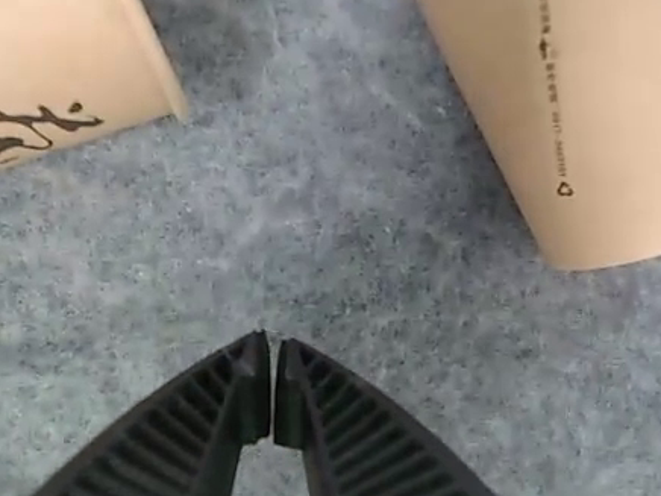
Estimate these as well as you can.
Relative to the camera, the spot at (x=213, y=454) sits at a depth of ten centimetres.
The z-distance from the camera to the spot at (x=376, y=228) is eighteen centimetres.
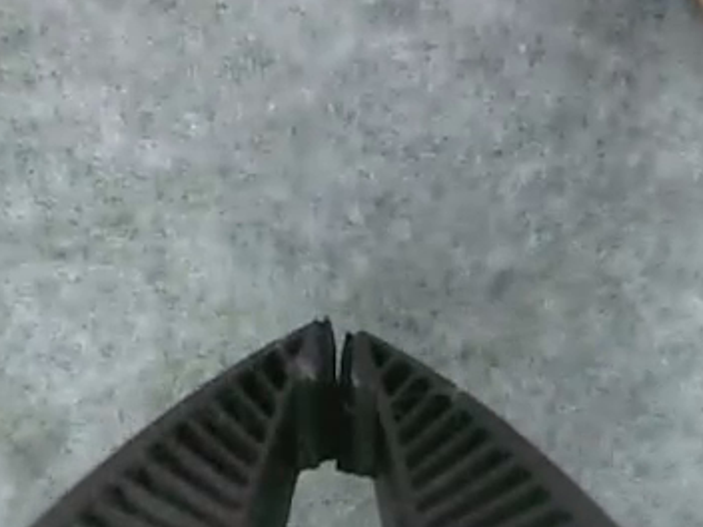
Relative to the camera, the spot at (x=118, y=256) sits at a depth of sixteen centimetres.
The z-distance from the camera to the spot at (x=538, y=472) is ten centimetres.
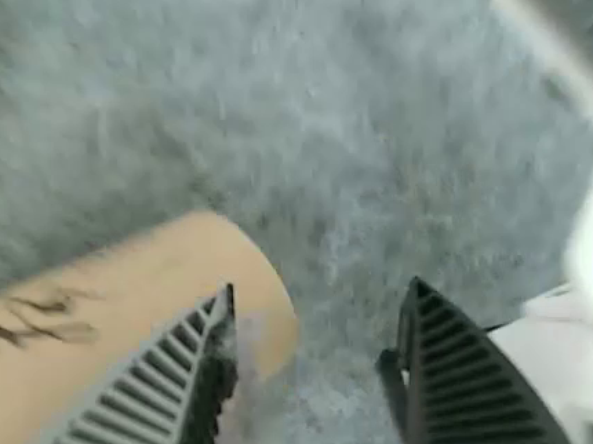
Relative to the camera, the spot at (x=266, y=137) sits at a depth of twenty-two centimetres.
The z-distance from the camera to the spot at (x=407, y=185) is twenty-three centimetres.
